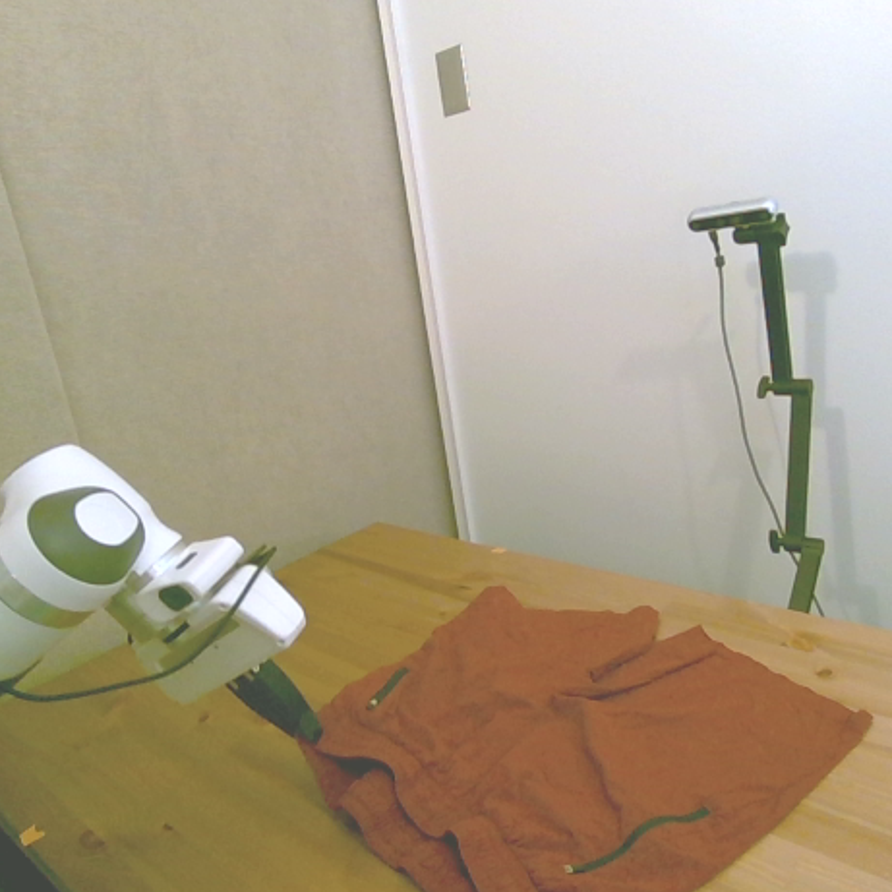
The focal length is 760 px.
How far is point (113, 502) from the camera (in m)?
0.608
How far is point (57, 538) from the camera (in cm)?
54.4
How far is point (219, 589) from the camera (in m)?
0.635
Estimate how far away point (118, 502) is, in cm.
61.5
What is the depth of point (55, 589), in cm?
54.3
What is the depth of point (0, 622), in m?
0.543
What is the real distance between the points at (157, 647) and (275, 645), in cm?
14.1
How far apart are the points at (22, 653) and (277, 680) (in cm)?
21.5
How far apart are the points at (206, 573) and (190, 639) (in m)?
0.096
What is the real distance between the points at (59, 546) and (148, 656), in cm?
21.7
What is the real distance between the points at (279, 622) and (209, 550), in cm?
9.1
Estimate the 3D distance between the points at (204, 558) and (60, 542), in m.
0.125
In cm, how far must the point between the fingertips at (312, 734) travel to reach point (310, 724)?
1.5
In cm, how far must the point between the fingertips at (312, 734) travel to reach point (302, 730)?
2.1
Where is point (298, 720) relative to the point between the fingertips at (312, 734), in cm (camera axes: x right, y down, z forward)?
-0.9, -1.9, -1.7
